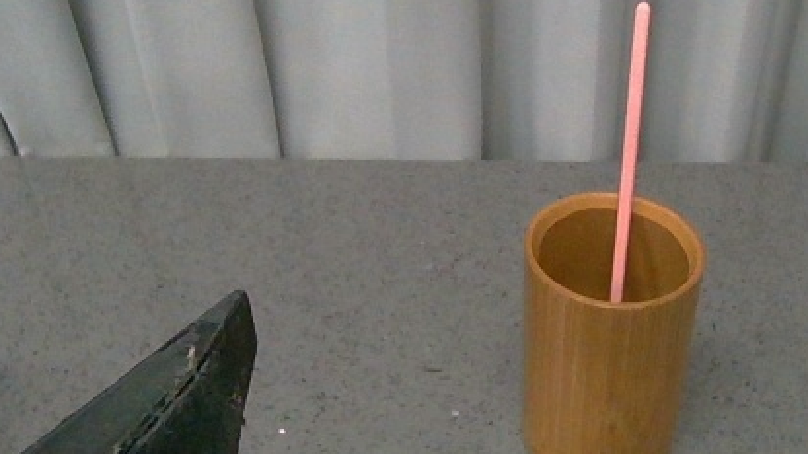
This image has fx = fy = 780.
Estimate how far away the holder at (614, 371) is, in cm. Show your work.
Actual size ≈ 7.5 cm
Opposite edges: (524, 343), (688, 343)
Size in pixels = 688 − 524 = 164 px
Depth = focal length × actual size / size in pixels = 780 × 7.5 / 164 = 35.7 cm
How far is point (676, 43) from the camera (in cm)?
64.4
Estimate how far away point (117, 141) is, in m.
0.675
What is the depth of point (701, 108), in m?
0.655
